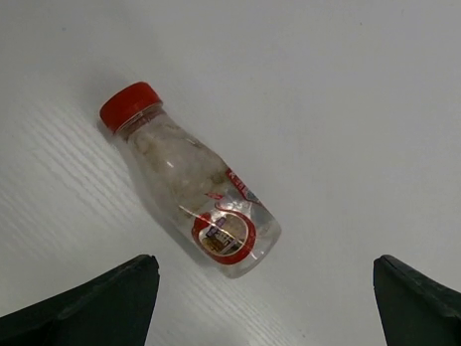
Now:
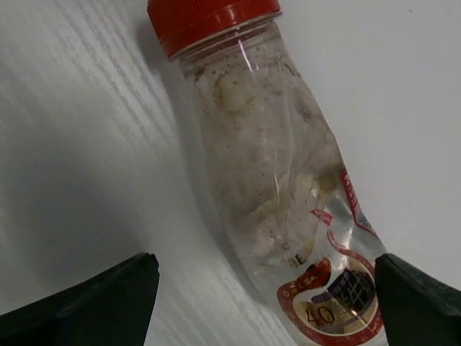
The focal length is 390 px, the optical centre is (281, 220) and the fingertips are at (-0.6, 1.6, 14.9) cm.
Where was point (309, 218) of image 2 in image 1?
[202, 196]
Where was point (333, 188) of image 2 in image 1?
[222, 181]
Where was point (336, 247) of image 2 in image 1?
[219, 208]
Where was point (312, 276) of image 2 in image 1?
[200, 221]
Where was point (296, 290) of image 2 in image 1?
[197, 232]
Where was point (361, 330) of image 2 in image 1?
[241, 248]
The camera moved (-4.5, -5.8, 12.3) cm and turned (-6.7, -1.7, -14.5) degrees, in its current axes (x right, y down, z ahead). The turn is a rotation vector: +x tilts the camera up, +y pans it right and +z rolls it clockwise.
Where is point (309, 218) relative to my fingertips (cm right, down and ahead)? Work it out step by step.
In image 1: (202, 196)
Lens distortion: small
With the camera's turn undone = (202, 196) rotated by (6.7, 1.7, 14.5) degrees = (227, 132)
Parallax in y = 132 - 218 = -86 px
Pixels from centre = 132 - 220 = -88 px
Depth = (focal length * move down - pixels from centre * move ahead) / parallax = (390 * (-5.8) - (-88) * 12.3) / (-86) = (-2262 - (-1082.4)) / (-86) = -1179.6 / (-86) = 13.7 cm
Right of the camera = (x - centre x) * depth / focal length = (309 - 281) * 13.7 / 390 = 1.0 cm
Down from the camera = (y - centre y) * depth / focal length = (218 - 220) * 13.7 / 390 = -0.1 cm
Offset = (right, down, depth) - fingertips = (1.0, -0.1, 13.7) - (-0.6, 1.6, 14.9) = (1.6, -1.7, -1.2) cm
Would closing now pinch that exact spot? no
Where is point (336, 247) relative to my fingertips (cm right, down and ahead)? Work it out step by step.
In image 1: (219, 208)
Lens distortion: small
With the camera's turn undone = (219, 208) rotated by (6.7, 1.7, 14.5) degrees = (241, 149)
Parallax in y = 149 - 247 = -98 px
Pixels from centre = 149 - 220 = -71 px
Depth = (focal length * move down - pixels from centre * move ahead) / parallax = (390 * (-5.8) - (-71) * 12.3) / (-98) = (-2262 - (-873.3)) / (-98) = -1388.7 / (-98) = 14.2 cm
Right of the camera = (x - centre x) * depth / focal length = (336 - 281) * 14.2 / 390 = 2.0 cm
Down from the camera = (y - centre y) * depth / focal length = (247 - 220) * 14.2 / 390 = 1.0 cm
Offset = (right, down, depth) - fingertips = (2.0, 1.0, 14.2) - (-0.6, 1.6, 14.9) = (2.6, -0.6, -0.7) cm
Would closing now pinch that exact spot? maybe
